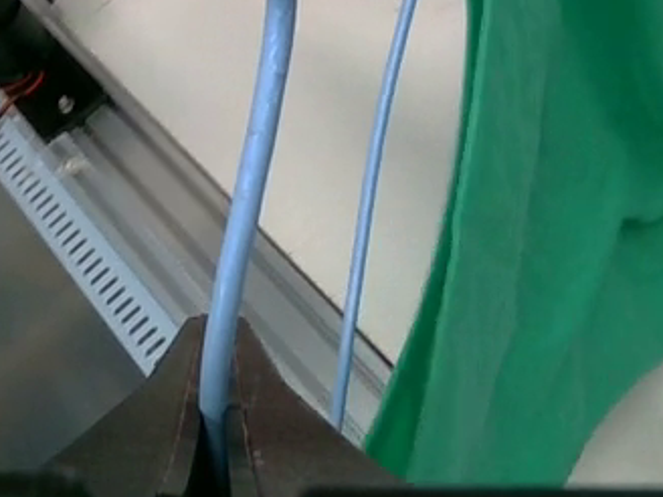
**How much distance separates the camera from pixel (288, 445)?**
8.4 centimeters.

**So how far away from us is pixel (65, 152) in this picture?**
63.7 centimeters.

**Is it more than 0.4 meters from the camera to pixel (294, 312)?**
Yep.

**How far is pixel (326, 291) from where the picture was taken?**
55.3 centimeters.

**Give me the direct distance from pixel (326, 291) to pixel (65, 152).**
25.8 centimeters.

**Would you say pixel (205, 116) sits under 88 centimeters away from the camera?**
Yep.

